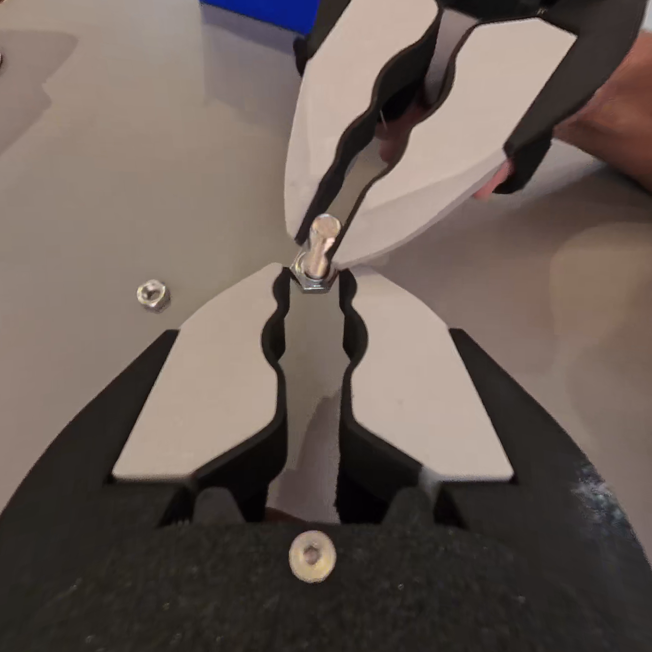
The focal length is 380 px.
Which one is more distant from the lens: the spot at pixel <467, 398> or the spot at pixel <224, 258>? The spot at pixel <224, 258>.
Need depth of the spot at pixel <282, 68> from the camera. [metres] 0.302 metres.
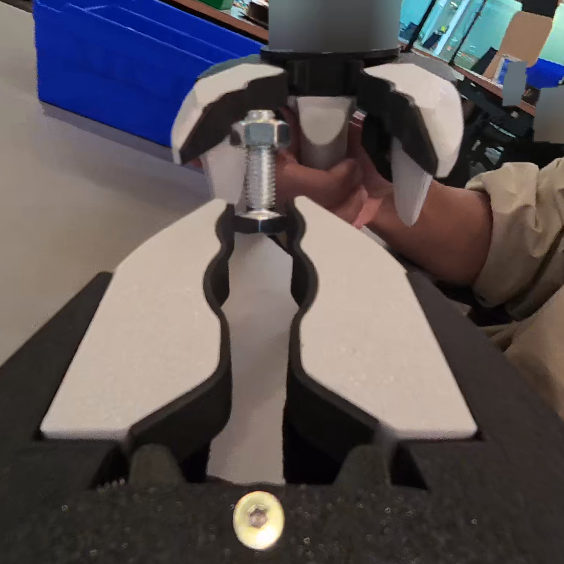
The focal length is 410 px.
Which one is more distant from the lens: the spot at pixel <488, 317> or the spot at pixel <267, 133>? The spot at pixel <488, 317>.
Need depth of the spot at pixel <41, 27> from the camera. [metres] 0.337 metres.
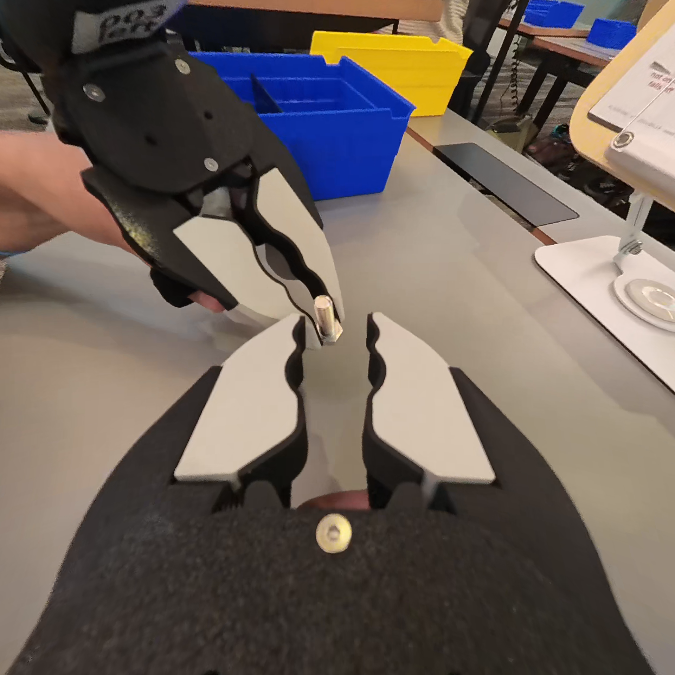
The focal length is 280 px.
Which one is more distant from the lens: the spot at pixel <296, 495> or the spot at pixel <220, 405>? The spot at pixel <296, 495>.
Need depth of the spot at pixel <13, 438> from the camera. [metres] 0.186 metres.
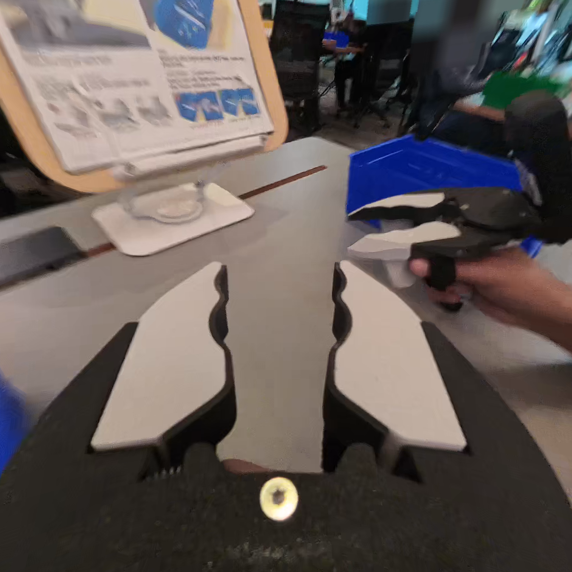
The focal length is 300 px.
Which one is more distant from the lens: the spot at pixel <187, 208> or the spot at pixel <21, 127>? The spot at pixel <187, 208>.
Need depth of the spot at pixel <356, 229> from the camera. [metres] 0.525 metres.
